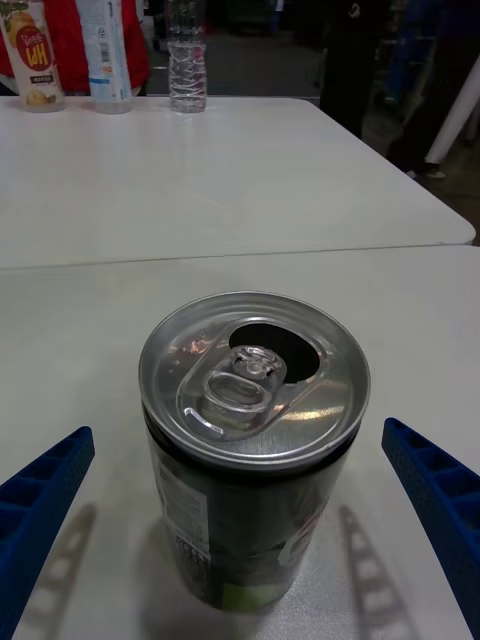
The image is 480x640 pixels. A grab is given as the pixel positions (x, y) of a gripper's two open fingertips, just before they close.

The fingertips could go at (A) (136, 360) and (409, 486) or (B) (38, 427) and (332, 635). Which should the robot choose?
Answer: A

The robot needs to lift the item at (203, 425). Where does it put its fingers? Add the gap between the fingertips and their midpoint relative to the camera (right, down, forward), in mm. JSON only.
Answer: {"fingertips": [[116, 419], [383, 448]], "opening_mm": 77, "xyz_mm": [3, 32, 112]}

